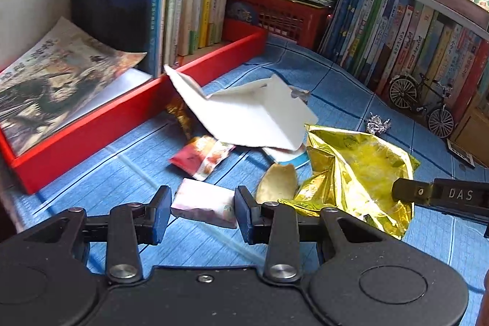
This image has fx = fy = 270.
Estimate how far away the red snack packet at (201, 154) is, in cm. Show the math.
Physical size ~ 4.1 cm
Endpoints: (189, 142), (215, 167)
Apparent size = sqrt((215 - 189)**2 + (167 - 142)**2) = 36 px
Depth = focal length * physical size / apparent size = 270 * 4.1 / 36 = 30.8 cm
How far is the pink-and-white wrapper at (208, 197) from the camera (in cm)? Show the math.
Physical size ~ 2.1 cm
Endpoints: (203, 222), (211, 184)
Apparent size = sqrt((211 - 203)**2 + (222 - 184)**2) = 39 px
Depth = focal length * physical size / apparent size = 270 * 2.1 / 39 = 14.5 cm
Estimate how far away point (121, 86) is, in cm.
33.8
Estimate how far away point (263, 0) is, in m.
0.511
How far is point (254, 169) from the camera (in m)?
0.314
